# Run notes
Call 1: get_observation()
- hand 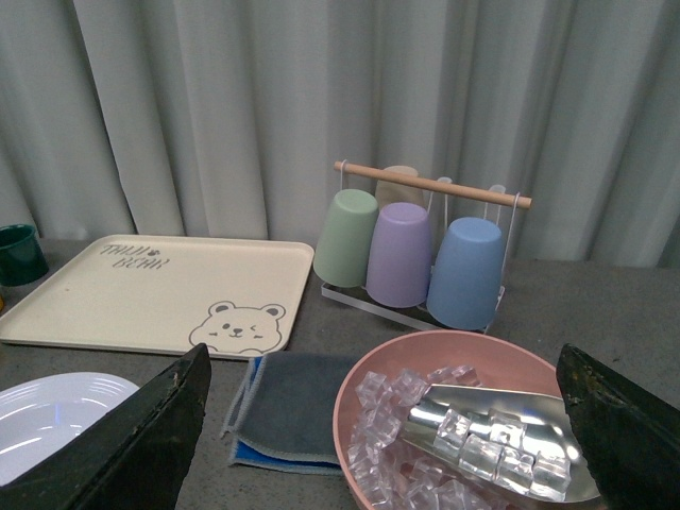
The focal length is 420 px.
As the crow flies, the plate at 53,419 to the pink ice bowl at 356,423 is 11.9 inches.
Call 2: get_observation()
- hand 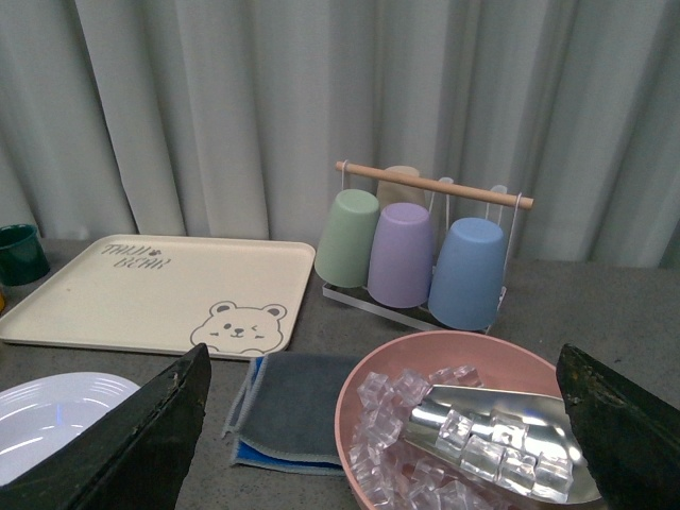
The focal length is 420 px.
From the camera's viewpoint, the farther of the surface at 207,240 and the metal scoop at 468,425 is the surface at 207,240.
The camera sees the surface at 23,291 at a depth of 24.9 inches.
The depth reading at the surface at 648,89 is 22.7 inches.
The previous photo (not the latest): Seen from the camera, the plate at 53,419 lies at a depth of 16.1 inches.
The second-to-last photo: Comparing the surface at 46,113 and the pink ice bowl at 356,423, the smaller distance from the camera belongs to the pink ice bowl at 356,423.
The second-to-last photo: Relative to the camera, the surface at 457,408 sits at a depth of 13.1 inches.
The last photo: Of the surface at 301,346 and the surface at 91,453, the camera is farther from the surface at 301,346.
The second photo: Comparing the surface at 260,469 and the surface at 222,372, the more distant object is the surface at 222,372.
